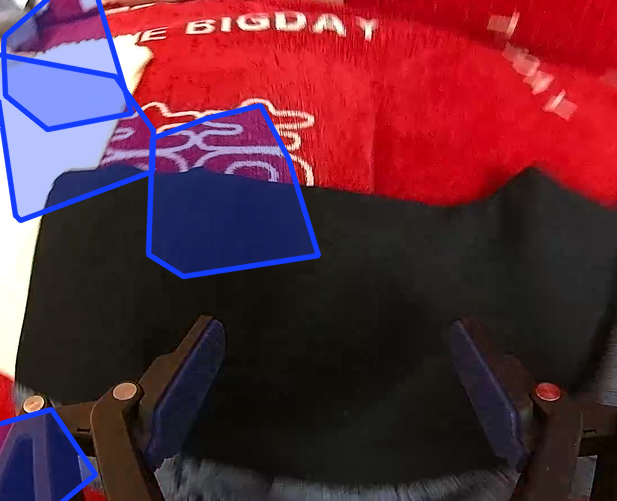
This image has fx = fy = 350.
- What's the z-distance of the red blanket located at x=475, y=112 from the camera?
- ~0.266 metres
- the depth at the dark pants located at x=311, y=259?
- ~0.183 metres
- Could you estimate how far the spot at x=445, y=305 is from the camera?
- ~0.175 metres
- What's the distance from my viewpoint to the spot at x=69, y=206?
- ~0.178 metres
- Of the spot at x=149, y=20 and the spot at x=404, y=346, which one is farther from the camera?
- the spot at x=149, y=20
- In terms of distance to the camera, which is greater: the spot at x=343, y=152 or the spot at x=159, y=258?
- the spot at x=343, y=152
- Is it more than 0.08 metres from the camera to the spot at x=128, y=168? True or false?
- true
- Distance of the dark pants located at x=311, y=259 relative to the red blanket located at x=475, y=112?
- ~0.209 metres
